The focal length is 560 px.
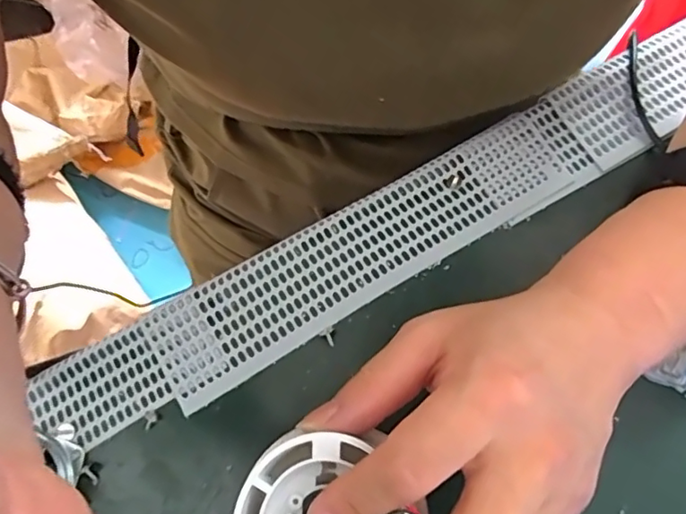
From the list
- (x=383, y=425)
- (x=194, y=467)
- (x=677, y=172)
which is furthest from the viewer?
(x=194, y=467)

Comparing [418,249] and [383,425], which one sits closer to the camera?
[383,425]

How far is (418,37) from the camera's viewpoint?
21.1 centimetres

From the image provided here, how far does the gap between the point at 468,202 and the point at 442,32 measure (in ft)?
0.334

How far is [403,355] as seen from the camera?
0.638ft

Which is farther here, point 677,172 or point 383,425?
point 677,172

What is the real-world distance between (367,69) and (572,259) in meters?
0.114

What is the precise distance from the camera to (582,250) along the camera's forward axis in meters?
0.222

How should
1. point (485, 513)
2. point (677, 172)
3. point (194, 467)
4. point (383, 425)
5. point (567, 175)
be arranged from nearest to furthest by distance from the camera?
point (485, 513) → point (383, 425) → point (677, 172) → point (194, 467) → point (567, 175)

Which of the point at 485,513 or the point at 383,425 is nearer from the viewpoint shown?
the point at 485,513

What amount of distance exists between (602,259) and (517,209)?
78mm

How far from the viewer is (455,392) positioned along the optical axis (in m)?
0.161

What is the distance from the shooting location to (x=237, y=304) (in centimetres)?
28.3

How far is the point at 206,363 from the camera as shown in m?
0.276

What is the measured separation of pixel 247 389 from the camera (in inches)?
10.68

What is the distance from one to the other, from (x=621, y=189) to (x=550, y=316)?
0.419 feet

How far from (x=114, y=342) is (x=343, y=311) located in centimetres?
11.3

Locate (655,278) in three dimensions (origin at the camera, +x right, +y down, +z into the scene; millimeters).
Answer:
(116, 8, 199)

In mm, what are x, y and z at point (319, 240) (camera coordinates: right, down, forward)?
(-11, -9, 289)

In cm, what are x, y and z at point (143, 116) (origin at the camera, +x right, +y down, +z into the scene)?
(-38.4, -27.4, 110.4)

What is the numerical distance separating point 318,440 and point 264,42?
0.467ft

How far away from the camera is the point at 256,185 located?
38.1 centimetres

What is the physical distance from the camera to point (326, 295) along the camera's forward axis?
0.921ft
